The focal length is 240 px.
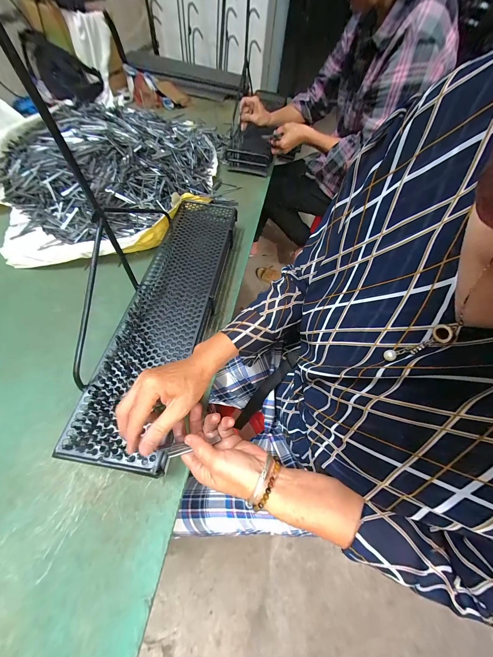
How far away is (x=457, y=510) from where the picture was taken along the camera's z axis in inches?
6.56

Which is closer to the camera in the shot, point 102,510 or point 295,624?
point 102,510

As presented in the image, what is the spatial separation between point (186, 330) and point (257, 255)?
1.234m

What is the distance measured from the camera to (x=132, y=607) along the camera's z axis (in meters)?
0.291

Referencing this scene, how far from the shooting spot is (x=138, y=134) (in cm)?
76.4

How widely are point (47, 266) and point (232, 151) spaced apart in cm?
68.6

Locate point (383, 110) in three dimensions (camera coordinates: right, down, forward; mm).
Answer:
(374, -594, 643)

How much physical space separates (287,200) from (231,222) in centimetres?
58.2

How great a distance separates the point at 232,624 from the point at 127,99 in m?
2.134

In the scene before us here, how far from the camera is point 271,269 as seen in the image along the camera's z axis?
1.447 metres

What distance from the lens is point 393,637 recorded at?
27.78 inches

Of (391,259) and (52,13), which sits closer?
(391,259)

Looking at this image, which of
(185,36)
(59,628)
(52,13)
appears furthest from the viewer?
(185,36)

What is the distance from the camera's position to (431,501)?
0.599ft

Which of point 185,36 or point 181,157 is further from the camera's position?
point 185,36

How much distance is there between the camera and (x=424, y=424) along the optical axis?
0.185m

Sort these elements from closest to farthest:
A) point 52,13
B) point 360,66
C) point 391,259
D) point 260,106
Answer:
point 391,259, point 360,66, point 260,106, point 52,13

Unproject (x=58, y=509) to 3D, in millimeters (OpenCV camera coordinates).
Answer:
(-268, 259, 336)

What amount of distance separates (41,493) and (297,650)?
2.885 ft

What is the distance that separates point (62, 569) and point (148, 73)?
1835 millimetres

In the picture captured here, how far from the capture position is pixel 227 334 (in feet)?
1.092

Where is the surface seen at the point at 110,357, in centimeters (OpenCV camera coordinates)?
(-21.9, 4.7, 38.0)

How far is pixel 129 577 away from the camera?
30.4 cm
